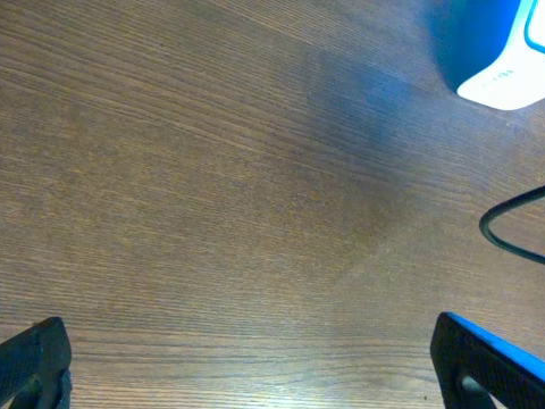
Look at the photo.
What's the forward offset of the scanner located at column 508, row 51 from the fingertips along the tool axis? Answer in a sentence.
To be level with the scanner located at column 508, row 51, the gripper must still advance 10.4in.
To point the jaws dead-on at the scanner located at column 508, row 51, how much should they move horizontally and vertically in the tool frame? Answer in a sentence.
To center the scanner located at column 508, row 51 on the tool axis, the gripper moves 8.5in right and 2.1in up.
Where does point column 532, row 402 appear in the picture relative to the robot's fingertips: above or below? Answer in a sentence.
Point column 532, row 402 appears below the robot's fingertips in the picture.
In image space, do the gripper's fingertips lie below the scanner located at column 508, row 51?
Yes.
